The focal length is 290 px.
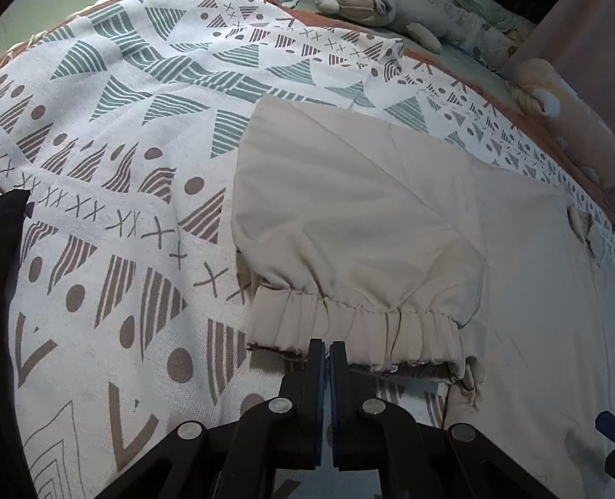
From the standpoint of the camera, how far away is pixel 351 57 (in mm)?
380

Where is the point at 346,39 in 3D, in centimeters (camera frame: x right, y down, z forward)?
(5.8, -34.8, 38.4)

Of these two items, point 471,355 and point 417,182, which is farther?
point 417,182

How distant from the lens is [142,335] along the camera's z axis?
118mm

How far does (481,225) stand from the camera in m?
0.24

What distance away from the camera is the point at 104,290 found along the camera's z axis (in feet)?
0.45

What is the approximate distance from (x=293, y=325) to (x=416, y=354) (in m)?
0.07

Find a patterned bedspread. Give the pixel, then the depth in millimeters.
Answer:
[105,202], 168 millimeters

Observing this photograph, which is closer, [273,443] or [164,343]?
[273,443]

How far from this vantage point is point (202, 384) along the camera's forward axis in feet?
0.39

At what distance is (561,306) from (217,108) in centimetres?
41.0

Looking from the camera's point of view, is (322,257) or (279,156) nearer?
(322,257)

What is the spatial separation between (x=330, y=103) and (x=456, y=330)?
0.27 meters

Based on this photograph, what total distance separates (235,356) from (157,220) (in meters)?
0.09

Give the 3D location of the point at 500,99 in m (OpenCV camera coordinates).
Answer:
(0.549, -0.457, 0.627)

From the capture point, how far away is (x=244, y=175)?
0.603ft

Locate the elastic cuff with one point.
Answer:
[355, 334]

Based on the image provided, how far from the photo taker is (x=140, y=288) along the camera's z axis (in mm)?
130

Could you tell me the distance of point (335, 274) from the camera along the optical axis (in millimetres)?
159

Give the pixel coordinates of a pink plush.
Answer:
[571, 113]
